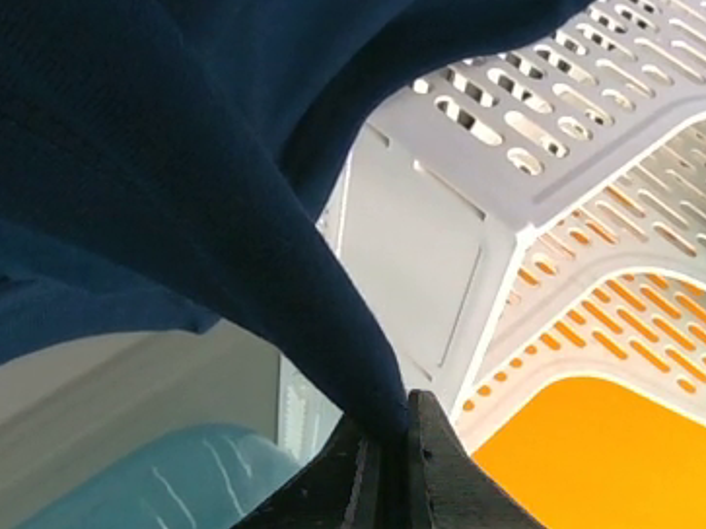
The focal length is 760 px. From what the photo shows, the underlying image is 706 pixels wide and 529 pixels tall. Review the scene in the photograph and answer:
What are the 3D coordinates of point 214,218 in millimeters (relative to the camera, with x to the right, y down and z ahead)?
(-24, -8, 135)

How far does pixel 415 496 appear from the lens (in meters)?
0.092

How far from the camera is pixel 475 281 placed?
0.214 metres

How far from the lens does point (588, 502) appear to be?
0.368 meters

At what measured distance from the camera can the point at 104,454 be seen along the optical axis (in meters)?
0.291

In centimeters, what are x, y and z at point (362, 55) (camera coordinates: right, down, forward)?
(0.3, -6.0, 22.2)

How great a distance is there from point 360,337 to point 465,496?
46 mm

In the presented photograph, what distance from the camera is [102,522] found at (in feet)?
0.930

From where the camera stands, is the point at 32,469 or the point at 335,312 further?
the point at 32,469

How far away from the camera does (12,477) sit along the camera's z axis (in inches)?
10.20

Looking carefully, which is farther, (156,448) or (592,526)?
(592,526)

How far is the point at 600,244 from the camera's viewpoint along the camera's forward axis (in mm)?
306

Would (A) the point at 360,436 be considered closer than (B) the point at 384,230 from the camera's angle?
Yes

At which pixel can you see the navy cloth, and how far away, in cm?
(358,352), 13.0 cm

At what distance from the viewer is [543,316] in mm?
278

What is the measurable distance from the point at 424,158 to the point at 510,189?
0.025m

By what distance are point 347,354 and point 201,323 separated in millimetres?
124

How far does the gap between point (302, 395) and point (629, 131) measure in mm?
192
